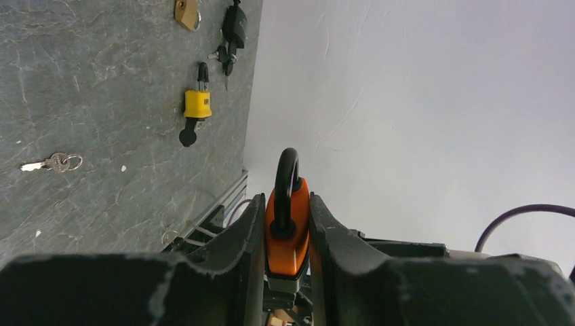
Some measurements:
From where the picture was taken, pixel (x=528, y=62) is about 26.5 inches away.
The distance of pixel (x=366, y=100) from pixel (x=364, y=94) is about 0.7 inches.
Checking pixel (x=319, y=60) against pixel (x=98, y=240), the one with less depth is pixel (x=98, y=240).
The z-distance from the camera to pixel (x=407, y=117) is 29.3 inches.
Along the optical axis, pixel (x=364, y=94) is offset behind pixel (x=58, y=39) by 21.1 inches.
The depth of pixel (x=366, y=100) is 29.4 inches.
